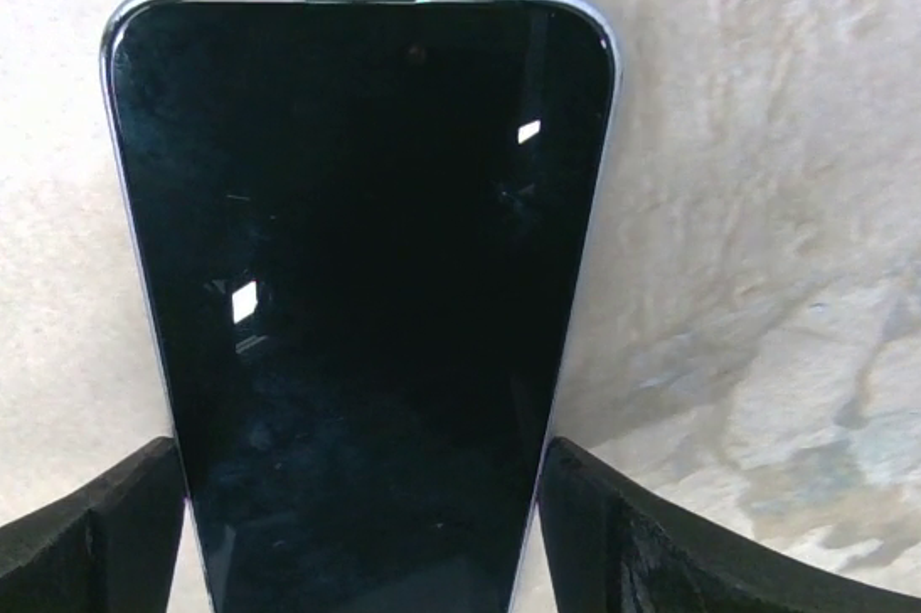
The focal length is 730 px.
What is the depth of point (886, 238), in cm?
12.1
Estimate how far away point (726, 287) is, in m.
0.128
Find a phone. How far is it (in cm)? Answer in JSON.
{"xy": [359, 127], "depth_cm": 10.7}
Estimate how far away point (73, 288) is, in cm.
13.1
